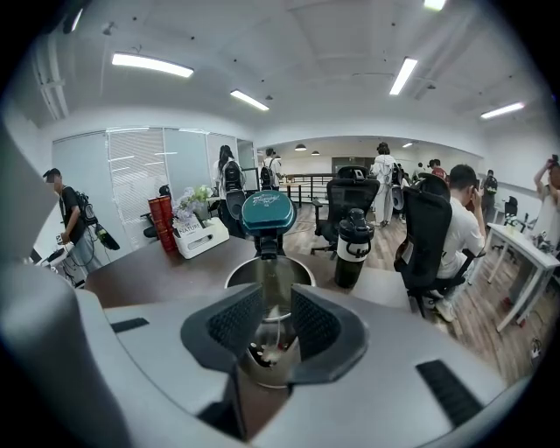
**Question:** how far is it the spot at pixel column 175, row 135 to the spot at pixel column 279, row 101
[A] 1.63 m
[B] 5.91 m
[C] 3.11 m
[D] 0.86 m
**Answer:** C

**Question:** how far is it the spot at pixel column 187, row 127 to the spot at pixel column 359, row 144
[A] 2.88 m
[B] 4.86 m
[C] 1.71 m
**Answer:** B

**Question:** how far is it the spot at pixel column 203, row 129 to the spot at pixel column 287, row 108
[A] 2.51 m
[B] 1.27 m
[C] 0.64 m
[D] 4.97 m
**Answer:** A

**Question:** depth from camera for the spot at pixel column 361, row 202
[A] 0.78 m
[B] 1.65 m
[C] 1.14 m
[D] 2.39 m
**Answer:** C

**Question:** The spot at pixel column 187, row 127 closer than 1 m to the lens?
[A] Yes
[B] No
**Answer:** B

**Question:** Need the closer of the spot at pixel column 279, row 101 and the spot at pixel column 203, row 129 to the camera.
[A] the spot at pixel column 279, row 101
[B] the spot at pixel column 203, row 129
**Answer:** B

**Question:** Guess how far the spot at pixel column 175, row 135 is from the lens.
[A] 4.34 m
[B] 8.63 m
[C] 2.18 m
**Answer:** C

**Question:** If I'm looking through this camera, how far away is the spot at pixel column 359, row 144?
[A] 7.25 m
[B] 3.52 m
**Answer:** B

